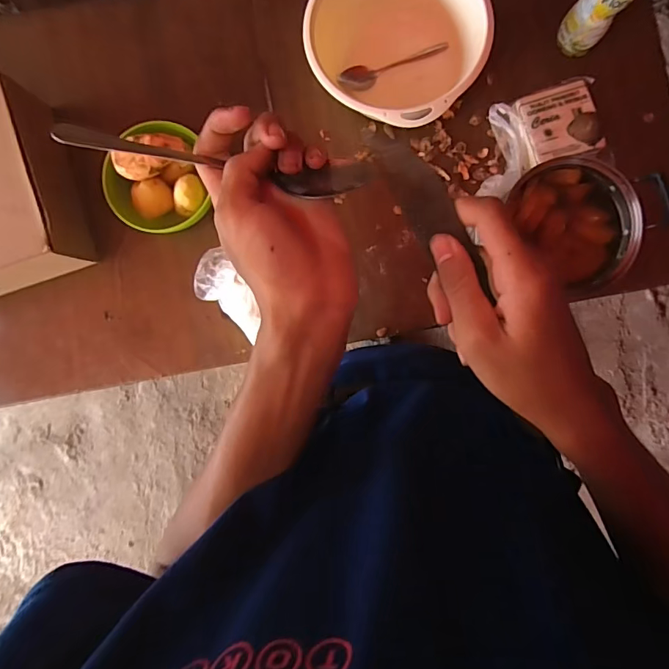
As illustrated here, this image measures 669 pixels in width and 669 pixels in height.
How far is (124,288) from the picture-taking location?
0.70m

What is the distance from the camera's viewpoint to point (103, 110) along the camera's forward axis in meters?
0.73

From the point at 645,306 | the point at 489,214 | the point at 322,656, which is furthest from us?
the point at 645,306

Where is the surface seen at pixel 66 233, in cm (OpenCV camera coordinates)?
(-37.3, -14.4, 63.9)

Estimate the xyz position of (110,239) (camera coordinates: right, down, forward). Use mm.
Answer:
(-346, -151, 706)

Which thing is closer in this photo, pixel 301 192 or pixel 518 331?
pixel 518 331

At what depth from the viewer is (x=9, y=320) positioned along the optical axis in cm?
71.9

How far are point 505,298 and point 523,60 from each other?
622 mm

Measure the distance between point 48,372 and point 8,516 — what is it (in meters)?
1.13

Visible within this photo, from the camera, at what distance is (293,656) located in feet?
0.59

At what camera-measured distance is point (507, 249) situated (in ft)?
0.73

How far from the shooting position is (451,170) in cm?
66.0

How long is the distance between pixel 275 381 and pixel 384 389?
15.4cm

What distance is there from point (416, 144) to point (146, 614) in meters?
0.65

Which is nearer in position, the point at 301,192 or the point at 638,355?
the point at 301,192

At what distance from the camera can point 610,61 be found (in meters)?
0.62

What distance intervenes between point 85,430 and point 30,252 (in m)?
1.07

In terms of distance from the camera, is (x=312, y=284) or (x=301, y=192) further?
(x=301, y=192)

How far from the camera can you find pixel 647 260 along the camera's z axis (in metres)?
0.62

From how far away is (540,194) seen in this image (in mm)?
569

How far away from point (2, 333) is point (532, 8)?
0.96m

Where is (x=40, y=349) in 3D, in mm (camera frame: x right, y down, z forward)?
(-444, 19, 712)

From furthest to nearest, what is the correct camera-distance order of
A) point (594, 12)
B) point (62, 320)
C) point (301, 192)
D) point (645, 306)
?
1. point (645, 306)
2. point (62, 320)
3. point (594, 12)
4. point (301, 192)
